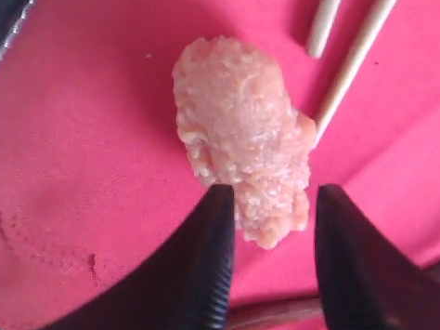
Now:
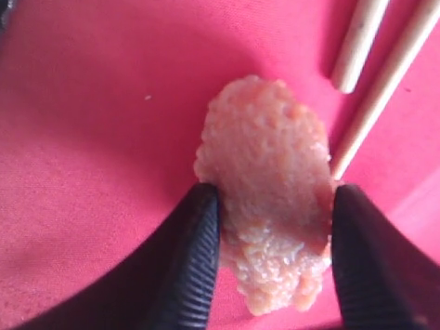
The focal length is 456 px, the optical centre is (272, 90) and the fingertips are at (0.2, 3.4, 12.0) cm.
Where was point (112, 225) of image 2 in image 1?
[117, 172]
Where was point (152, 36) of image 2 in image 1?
[155, 2]
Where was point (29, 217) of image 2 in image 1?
[49, 161]
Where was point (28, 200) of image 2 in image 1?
[49, 144]
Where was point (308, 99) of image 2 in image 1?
[283, 62]
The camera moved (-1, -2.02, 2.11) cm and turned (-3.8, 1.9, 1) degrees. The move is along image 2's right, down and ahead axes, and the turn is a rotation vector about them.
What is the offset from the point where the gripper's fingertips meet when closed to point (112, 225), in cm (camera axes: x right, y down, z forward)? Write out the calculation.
Match in image 1: (117, 172)
Lens distortion: small
With the camera's turn undone = (117, 172) rotated by (3.8, -1.9, -1) degrees = (103, 145)
Parallax in y = 145 - 225 = -80 px
Pixels from centre = 145 - 90 = 55 px
Depth = (focal length * move down - pixels from centre * move ahead) / parallax = (456 * (-2.02) - 55 * 2.11) / (-80) = (-921.12 - 116.05) / (-80) = -1037.17 / (-80) = 13.0 cm
Right of the camera = (x - centre x) * depth / focal length = (112 - 272) * 13.0 / 456 = -4.6 cm
Down from the camera = (y - centre y) * depth / focal length = (225 - 90) * 13.0 / 456 = 3.8 cm
Offset = (right, down, depth) - fingertips = (-4.6, 3.8, 13.0) - (0.2, 3.4, 12.0) = (-4.8, 0.4, 1.0) cm
Would the fingertips close on that exact spot? maybe
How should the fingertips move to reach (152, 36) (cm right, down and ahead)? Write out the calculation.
Match in image 1: (155, 2)
Lens distortion: small
With the camera's turn undone = (155, 2) rotated by (3.8, -1.9, -1) degrees = (135, -29)
Parallax in y = -29 - 36 = -65 px
Pixels from centre = -29 - 90 = -119 px
Depth = (focal length * move down - pixels from centre * move ahead) / parallax = (456 * (-2.02) - (-119) * 2.11) / (-65) = (-921.12 - (-251.09)) / (-65) = -670.03 / (-65) = 10.3 cm
Right of the camera = (x - centre x) * depth / focal length = (152 - 272) * 10.3 / 456 = -2.7 cm
Down from the camera = (y - centre y) * depth / focal length = (36 - 90) * 10.3 / 456 = -1.2 cm
Offset = (right, down, depth) - fingertips = (-2.7, -1.2, 10.3) - (0.2, 3.4, 12.0) = (-2.9, -4.6, -1.7) cm
Would the fingertips close on that exact spot? no
